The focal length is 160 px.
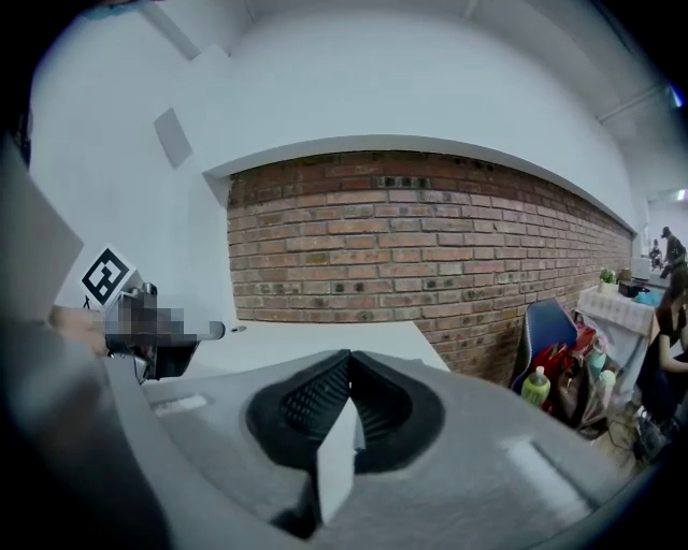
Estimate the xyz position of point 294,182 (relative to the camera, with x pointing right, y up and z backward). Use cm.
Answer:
(-21.7, 37.6, -62.1)

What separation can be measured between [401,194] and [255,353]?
76.2 cm

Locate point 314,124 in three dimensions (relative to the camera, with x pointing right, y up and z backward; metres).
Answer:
(-0.107, 0.508, -0.444)

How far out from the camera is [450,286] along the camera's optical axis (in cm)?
61.0

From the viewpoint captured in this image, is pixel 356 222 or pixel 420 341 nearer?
pixel 420 341

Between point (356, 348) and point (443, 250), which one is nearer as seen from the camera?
point (356, 348)

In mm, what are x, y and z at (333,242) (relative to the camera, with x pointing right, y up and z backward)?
(-46, 113, -630)

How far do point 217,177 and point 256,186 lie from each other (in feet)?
0.641

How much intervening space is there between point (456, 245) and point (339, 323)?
0.587 m

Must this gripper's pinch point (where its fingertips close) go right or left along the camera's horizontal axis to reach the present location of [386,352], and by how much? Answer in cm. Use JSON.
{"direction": "right", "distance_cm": 12.3}

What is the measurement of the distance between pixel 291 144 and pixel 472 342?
111.5 centimetres

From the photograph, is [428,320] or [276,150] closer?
[276,150]

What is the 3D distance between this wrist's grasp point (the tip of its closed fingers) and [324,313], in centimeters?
56.9

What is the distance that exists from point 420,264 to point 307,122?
67.5 cm

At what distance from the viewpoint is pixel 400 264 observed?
61.9 cm

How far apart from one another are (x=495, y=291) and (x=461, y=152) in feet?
2.052

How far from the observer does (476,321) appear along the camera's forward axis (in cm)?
61.3

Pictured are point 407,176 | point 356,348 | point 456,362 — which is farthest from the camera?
point 456,362

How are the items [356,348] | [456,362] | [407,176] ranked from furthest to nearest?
[456,362] > [407,176] > [356,348]

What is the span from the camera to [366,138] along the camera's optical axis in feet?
1.505

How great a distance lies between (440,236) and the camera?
598 millimetres

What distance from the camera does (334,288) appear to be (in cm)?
64.5

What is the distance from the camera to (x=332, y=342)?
0.507 m

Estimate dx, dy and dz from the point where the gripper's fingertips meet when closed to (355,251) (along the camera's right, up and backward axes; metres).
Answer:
(0.045, 0.128, -0.521)

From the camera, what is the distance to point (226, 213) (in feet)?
2.154

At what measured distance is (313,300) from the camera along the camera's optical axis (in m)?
0.655

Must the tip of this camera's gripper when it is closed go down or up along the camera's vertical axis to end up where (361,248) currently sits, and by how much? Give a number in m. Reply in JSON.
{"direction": "up", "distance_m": 0.140}
